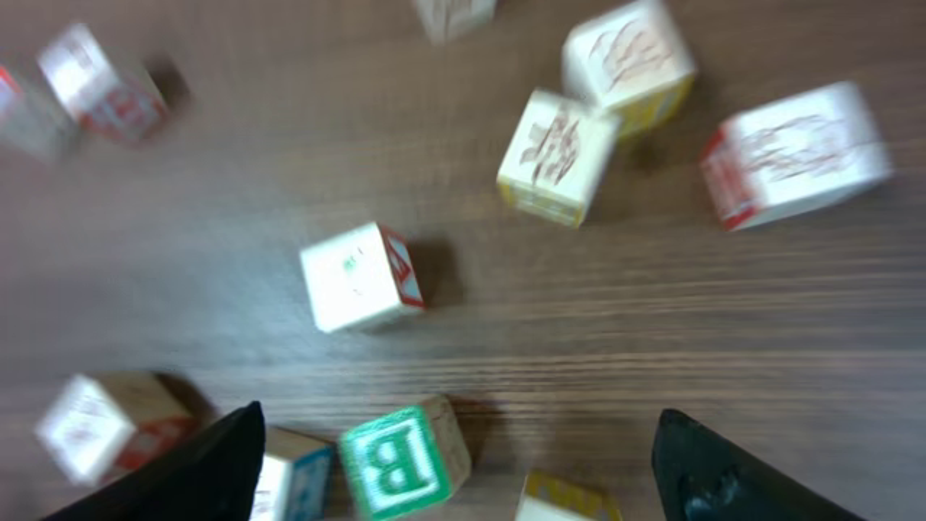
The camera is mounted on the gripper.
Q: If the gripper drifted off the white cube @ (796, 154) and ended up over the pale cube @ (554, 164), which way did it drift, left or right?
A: Left.
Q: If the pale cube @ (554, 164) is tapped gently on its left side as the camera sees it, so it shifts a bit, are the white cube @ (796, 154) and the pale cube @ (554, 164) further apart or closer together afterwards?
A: Closer together.
